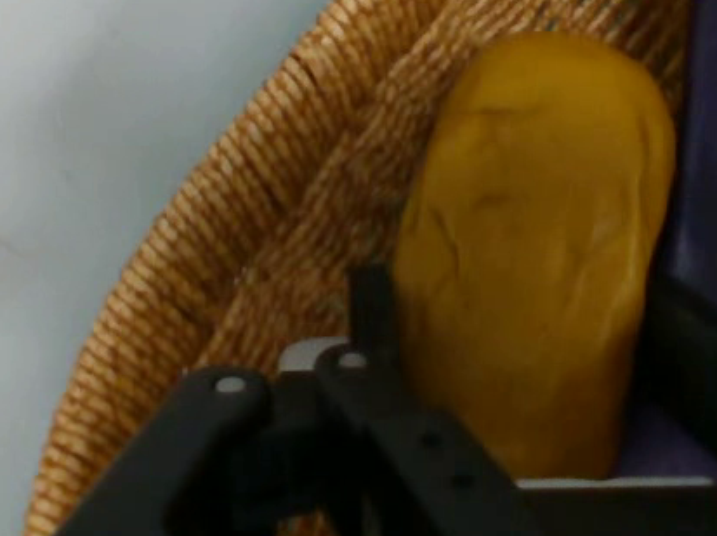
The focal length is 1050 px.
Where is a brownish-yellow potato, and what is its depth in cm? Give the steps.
Pixel: (539, 202)
Endpoints: (402, 228), (647, 276)
Apparent size = sqrt((647 - 402)^2 + (276 - 228)^2) = 250 px
Actual size ≈ 4.1 cm
Distance = focal length * actual size / apparent size = 1050 * 4.1 / 250 = 17.2 cm
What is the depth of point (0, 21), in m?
0.228
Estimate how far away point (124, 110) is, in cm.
25.1
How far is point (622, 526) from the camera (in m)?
0.110
